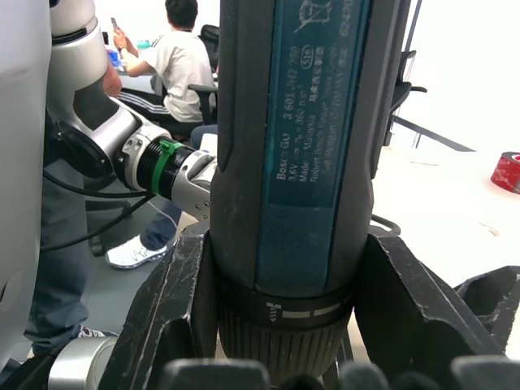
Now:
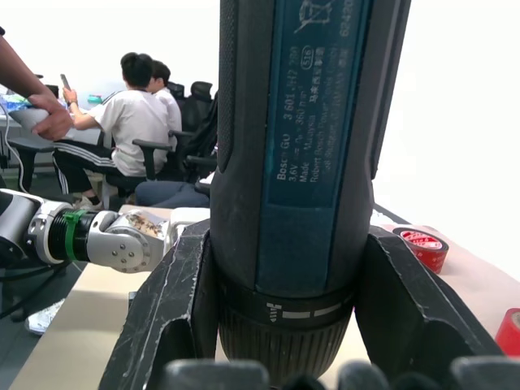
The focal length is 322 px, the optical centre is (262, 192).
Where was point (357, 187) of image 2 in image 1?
on the gripper
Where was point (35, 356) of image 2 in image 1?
hidden
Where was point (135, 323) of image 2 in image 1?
on the gripper
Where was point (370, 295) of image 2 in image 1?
on the gripper
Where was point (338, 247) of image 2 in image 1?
on the gripper
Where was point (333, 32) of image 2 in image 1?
on the gripper
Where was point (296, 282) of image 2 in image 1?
on the gripper
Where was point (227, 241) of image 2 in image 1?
on the gripper
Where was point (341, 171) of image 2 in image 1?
on the gripper
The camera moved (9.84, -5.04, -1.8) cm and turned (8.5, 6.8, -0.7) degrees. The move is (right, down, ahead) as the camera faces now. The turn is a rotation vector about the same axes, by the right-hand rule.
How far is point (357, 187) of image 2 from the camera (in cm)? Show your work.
In image 1: it moves with the camera, so can't triangulate
Depth: about 6.3 cm
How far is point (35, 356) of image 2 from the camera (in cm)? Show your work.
In image 1: hidden, so can't triangulate
Depth: about 29.6 cm
